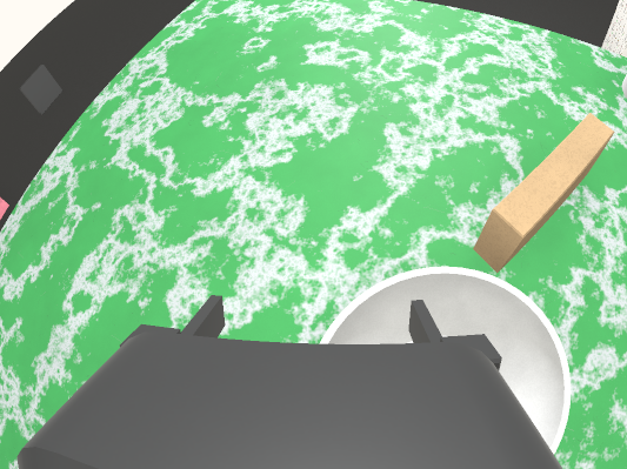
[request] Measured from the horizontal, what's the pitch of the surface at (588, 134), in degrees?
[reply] Approximately 0°
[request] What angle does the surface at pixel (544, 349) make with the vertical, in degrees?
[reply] Approximately 30°
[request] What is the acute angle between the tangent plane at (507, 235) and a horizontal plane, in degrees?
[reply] Approximately 90°
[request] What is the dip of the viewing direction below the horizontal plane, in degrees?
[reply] Approximately 62°
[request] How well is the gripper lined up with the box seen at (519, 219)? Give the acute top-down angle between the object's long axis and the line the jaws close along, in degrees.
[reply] Approximately 38°
